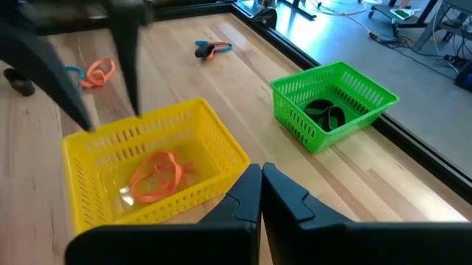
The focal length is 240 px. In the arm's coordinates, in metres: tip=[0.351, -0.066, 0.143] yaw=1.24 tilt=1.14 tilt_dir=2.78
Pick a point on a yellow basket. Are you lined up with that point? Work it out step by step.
Yellow basket: pixel (182, 129)
Going straight down, the gripper lands: below the picture
Error right in the picture ≈ -0.074 m
Error up in the picture ≈ 0.148 m
Picture right, in the arm's axes = (cos(yaw), sin(yaw)) = (cos(1.24), sin(1.24)) = (0.325, 0.946)
Picture up, in the arm's axes = (-sin(yaw), cos(yaw)) = (-0.946, 0.325)
Move = error right · picture right + error up · picture up = -0.074 · (0.325, 0.946) + 0.148 · (-0.946, 0.325) = (-0.164, -0.022) m
New position = tip + move = (0.351, -0.066) + (-0.164, -0.022) = (0.187, -0.088) m
Length of the move = √((-0.164)² + (-0.022)²) = 0.165 m
Lined up (within 0.02 m)? 0.165 ≥ 0.02, so no
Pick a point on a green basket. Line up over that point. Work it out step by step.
Green basket: pixel (333, 82)
Going straight down, the gripper lands: below the picture
Error right in the picture ≈ 0.154 m
Error up in the picture ≈ 0.280 m
Picture right, in the arm's axes = (cos(yaw), sin(yaw)) = (cos(1.24), sin(1.24)) = (0.325, 0.946)
Picture up, in the arm's axes = (-sin(yaw), cos(yaw)) = (-0.946, 0.325)
Move = error right · picture right + error up · picture up = 0.154 · (0.325, 0.946) + 0.280 · (-0.946, 0.325) = (-0.215, 0.237) m
New position = tip + move = (0.351, -0.066) + (-0.215, 0.237) = (0.136, 0.171) m
Length of the move = √((-0.215)² + 0.237²) = 0.320 m
Lined up before the move (within 0.02 m)? 0.320 ≥ 0.02, so no
